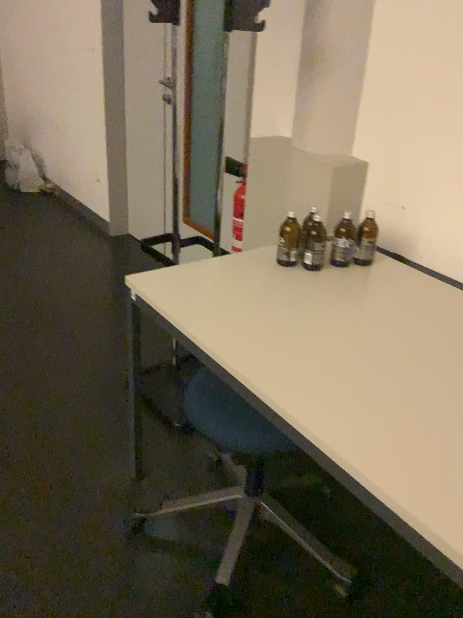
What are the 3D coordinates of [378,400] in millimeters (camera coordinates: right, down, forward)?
(294, 184, 1215)

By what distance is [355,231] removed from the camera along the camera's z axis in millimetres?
1872

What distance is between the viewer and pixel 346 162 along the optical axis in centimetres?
204

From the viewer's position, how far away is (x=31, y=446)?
6.92 feet

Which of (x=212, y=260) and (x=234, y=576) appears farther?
(x=212, y=260)

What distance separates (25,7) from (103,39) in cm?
107

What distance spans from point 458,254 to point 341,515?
2.91 feet

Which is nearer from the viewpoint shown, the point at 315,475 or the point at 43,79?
the point at 315,475

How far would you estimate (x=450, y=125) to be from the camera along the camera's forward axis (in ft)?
5.76

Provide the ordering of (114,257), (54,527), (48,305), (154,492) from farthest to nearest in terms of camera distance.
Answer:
1. (114,257)
2. (48,305)
3. (154,492)
4. (54,527)

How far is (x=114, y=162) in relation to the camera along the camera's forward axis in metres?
3.83

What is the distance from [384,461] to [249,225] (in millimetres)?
1508

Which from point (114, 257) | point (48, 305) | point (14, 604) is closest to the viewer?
point (14, 604)

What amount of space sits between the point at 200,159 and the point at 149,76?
0.63 metres

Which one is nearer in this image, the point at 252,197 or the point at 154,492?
the point at 154,492

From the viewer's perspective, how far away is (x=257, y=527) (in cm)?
181

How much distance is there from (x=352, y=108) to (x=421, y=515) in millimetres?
1476

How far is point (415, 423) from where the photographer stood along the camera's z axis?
116 cm

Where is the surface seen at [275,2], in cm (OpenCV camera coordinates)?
(16, -111, 220)

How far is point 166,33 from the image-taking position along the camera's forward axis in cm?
308

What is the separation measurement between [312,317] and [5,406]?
1357 mm

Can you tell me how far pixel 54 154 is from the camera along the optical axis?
4389 mm

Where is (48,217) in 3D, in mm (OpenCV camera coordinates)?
(-1268, -637, 4242)
